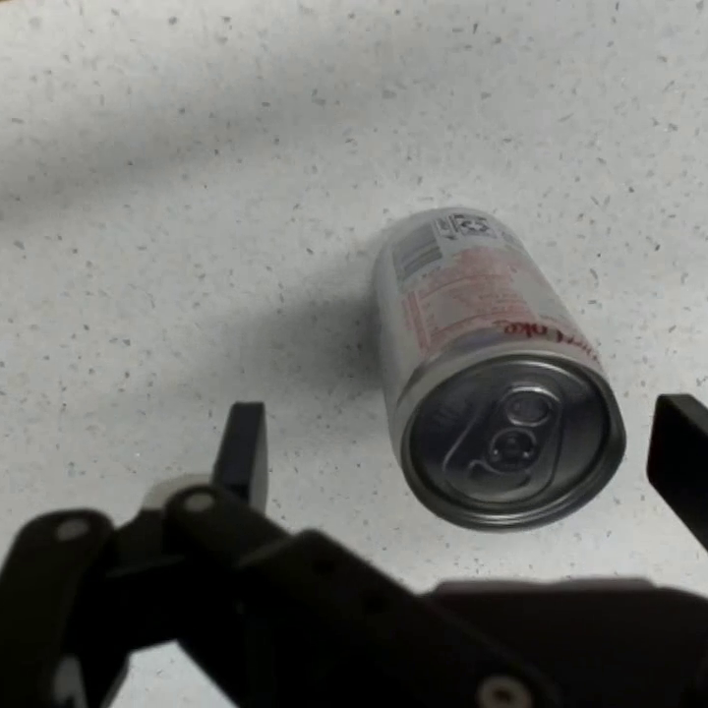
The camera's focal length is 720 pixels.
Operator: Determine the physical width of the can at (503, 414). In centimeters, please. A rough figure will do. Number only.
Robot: 5
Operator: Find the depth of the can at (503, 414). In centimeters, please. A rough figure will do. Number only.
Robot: 17
